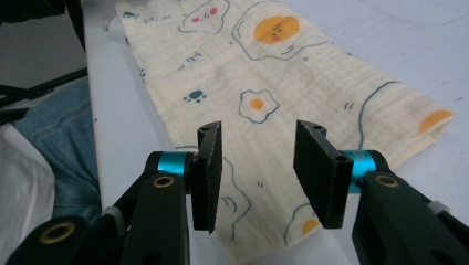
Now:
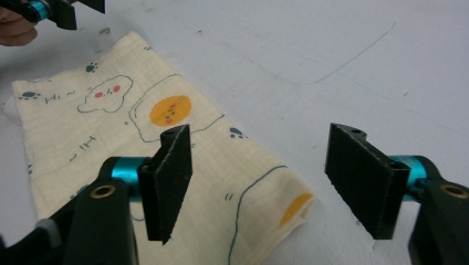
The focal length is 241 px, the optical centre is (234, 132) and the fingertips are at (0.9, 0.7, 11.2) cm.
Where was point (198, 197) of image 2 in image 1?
[314, 107]
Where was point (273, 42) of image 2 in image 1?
out of view
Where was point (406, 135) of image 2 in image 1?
out of view
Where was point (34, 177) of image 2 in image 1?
[148, 78]
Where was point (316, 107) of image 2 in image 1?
[444, 47]
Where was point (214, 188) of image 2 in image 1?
[331, 98]
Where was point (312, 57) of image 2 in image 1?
[436, 1]
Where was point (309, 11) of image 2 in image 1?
out of view
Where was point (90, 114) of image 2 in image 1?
[191, 34]
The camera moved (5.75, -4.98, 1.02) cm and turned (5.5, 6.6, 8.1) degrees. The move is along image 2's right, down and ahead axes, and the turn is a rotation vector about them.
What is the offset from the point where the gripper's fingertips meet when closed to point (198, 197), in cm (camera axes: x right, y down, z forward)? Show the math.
Match in image 1: (314, 107)
Lens distortion: small
Without the rotation = (314, 107) rotated by (-5.5, -6.6, -8.1) degrees = (281, 122)
Shift in x = 281 - 198 = 83 px
Pixels from centre = 281 - 234 = 47 px
Depth = (focal length × move right - pixels from centre × move ahead) / shift = (241 × 5.75 - 47 × 1.02) / 83 = (1385.75 - 47.94) / 83 = 1337.81 / 83 = 16.1 cm
Right of the camera = (x - centre x) × depth / focal length = (198 - 234) × 16.1 / 241 = -2.4 cm
Down from the camera = (y - centre y) × depth / focal length = (197 - 132) × 16.1 / 241 = 4.3 cm
From the fingertips = (right, down, depth) - fingertips = (-2.4, 4.3, 16.1) - (0.9, 0.7, 11.2) = (-3.3, 3.6, 4.9) cm
Would closing now pinch that exact spot? no
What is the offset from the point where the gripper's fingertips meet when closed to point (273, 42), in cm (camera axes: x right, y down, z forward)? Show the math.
Match in image 1: out of view, so can't triangulate
Depth ≈ 25.1 cm
Right of the camera = (x - centre x) × depth / focal length = (273 - 234) × 25.1 / 241 = 4.1 cm
Down from the camera = (y - centre y) × depth / focal length = (42 - 132) × 25.1 / 241 = -9.4 cm
From the fingertips = (right, down, depth) - fingertips = (4.1, -9.4, 25.1) - (0.9, 0.7, 11.2) = (3.2, -10.1, 13.9) cm
Would closing now pinch that exact spot? no
